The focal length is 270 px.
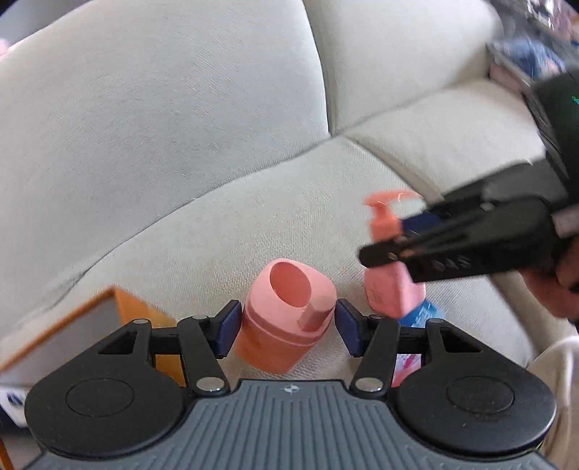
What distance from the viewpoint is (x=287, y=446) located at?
4.2cm

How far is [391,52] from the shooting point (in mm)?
353

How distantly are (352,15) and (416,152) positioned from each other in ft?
0.76

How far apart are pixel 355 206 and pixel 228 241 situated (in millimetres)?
137

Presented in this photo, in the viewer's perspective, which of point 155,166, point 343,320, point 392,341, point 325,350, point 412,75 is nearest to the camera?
point 392,341

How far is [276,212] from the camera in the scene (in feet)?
0.91

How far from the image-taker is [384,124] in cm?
35.0

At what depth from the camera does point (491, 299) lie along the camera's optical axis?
21.3cm

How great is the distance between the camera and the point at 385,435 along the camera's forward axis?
0.143ft

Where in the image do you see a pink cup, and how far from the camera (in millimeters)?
(286,318), 125 millimeters

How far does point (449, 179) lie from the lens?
0.938 ft

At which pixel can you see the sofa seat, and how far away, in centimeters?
(217,239), 26.4 centimeters

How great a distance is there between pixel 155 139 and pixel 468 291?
1.228 feet

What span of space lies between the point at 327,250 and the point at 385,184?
0.377ft

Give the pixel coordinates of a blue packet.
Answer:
[422, 313]

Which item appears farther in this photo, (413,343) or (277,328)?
(277,328)

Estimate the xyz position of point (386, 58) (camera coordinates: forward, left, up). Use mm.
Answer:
(356, -158, 311)

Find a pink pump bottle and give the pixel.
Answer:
[393,289]

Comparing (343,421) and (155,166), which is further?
(155,166)

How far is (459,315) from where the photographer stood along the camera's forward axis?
0.683 feet

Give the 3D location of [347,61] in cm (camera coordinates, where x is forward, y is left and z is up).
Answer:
(33.0, -8.3, 27.1)
